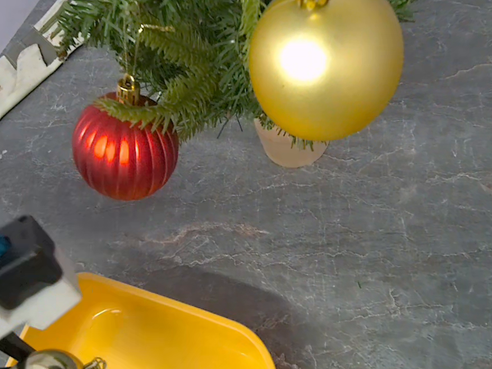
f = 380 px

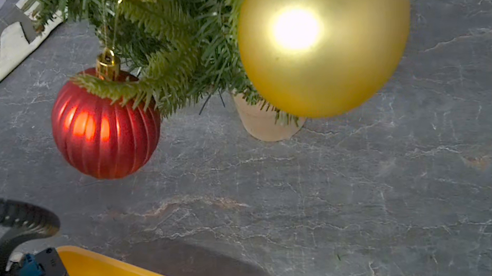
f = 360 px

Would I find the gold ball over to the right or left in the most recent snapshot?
Right.
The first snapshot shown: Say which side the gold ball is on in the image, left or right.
Right.
